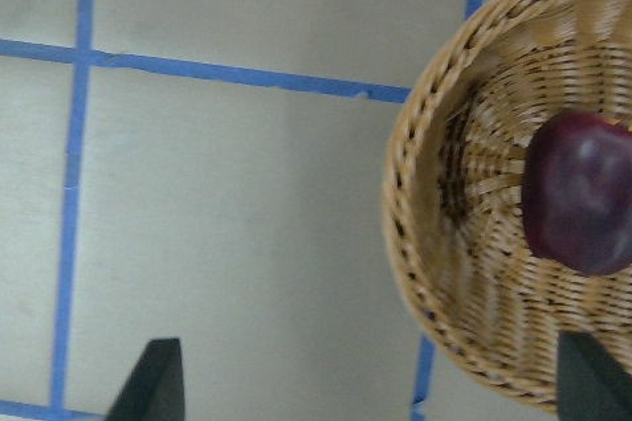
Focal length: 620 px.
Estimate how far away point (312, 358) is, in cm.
39.9
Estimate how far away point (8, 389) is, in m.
0.410
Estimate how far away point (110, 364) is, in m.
0.405
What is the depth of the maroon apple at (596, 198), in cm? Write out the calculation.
Real size ≈ 7.7 cm
Edges: (573, 268), (620, 126)
Size in pixels = sqrt((620 - 573)^2 + (268 - 126)^2) = 150 px
Distance from the camera = focal length * real size / size in pixels = 620 * 7.7 / 150 = 31.8 cm
